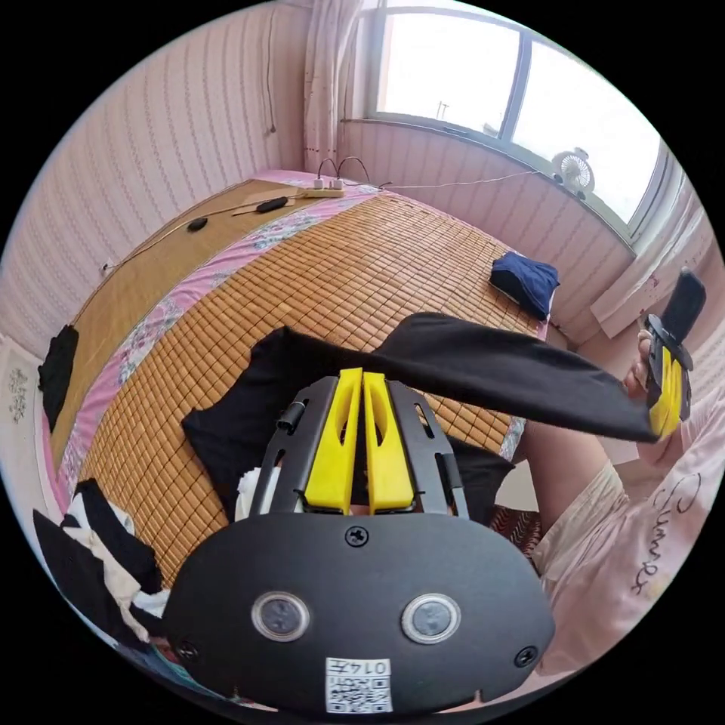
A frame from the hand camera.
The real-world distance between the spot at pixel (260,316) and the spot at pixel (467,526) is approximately 22.1 inches.
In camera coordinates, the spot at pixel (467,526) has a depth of 1.8 inches.
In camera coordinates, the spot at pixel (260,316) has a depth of 19.3 inches.
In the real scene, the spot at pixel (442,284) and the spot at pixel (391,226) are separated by 13.8 inches, point to point.
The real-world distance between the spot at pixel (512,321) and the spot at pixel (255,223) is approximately 40.6 inches.
